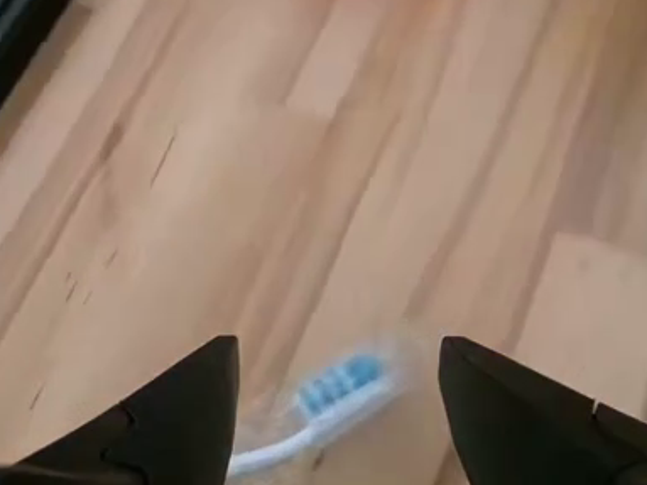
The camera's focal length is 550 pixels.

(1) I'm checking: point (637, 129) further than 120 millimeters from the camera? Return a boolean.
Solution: True
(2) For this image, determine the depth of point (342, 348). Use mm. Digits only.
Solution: 193
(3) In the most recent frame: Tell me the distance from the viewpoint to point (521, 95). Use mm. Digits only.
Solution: 224
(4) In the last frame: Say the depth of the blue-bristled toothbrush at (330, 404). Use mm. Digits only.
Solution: 185
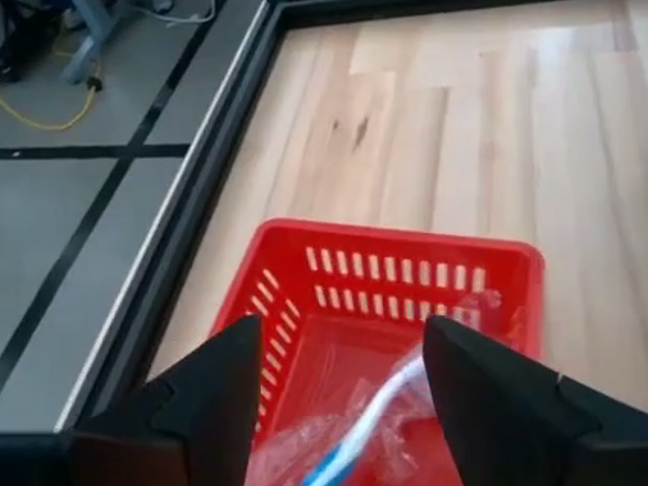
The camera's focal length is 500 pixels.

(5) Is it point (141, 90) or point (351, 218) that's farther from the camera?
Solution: point (141, 90)
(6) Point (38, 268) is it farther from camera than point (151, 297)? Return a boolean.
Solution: True
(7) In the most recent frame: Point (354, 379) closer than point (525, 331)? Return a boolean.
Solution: False
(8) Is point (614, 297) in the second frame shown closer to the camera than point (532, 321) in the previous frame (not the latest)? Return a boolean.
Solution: False
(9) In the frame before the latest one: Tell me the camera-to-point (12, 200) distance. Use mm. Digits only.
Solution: 231
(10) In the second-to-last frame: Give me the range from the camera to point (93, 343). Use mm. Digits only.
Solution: 203
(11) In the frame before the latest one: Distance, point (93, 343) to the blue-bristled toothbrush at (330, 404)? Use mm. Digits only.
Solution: 93
